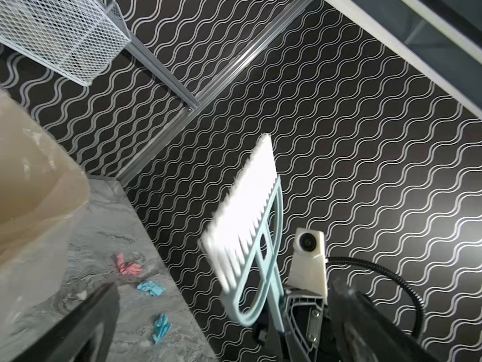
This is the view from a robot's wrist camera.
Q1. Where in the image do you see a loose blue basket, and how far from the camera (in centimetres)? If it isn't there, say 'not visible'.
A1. not visible

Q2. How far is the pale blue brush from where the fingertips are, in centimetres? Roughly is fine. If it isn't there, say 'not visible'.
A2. About 5 centimeters from the pale blue brush.

